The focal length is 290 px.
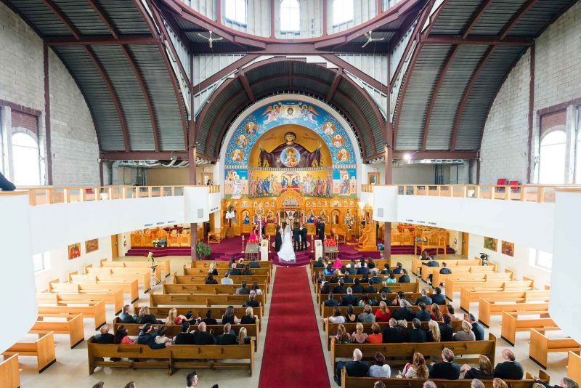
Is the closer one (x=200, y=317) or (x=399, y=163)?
(x=200, y=317)

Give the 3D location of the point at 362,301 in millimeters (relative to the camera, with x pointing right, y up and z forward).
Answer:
(2424, -3617, 9602)

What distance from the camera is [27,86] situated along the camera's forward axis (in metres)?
12.7

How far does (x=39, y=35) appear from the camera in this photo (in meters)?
13.4

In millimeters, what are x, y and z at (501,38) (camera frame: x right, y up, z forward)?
(10237, 7559, 13891)

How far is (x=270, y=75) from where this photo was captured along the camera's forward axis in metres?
21.1

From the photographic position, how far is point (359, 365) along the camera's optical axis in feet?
20.5

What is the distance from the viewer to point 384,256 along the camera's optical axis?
731 inches

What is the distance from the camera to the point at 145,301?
12.6m

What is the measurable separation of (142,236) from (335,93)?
712 inches

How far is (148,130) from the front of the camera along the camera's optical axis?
17.9 m

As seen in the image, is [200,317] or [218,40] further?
[218,40]

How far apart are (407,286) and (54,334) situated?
42.1 feet

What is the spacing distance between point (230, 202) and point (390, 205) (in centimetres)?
1292

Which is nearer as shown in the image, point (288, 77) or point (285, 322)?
point (285, 322)

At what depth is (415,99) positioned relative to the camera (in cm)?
1700

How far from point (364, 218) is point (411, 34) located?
1277 cm

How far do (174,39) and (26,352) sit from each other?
14696mm

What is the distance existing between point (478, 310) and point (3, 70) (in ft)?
68.5

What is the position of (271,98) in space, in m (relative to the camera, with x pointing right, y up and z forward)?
(-1.52, 7.83, 23.47)

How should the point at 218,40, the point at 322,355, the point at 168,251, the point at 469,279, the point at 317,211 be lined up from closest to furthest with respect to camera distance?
the point at 322,355
the point at 469,279
the point at 218,40
the point at 168,251
the point at 317,211

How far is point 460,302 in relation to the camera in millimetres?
11883

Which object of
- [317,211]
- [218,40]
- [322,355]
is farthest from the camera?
[317,211]
